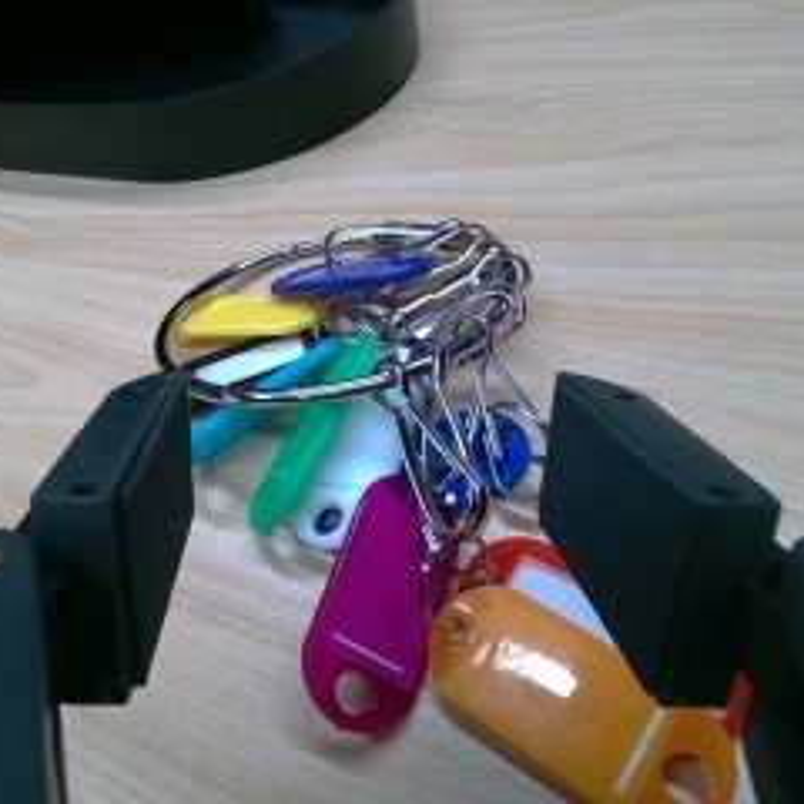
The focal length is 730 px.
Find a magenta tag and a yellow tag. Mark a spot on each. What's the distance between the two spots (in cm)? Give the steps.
Magenta tag: pixel (366, 634), depth ≈ 12.2 cm
Yellow tag: pixel (534, 681), depth ≈ 11.2 cm
Gap in the image plane ≈ 2.5 cm
Depth gap = 12.2 - 11.2 = 1.0 cm
Total distance = sqrt(gap in the image plane^2 + depth gap^2) = sqrt(2.5^2 + 1.0^2) = 2.7 cm
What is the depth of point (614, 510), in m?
0.082
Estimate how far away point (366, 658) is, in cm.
12.0
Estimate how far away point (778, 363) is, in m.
0.155
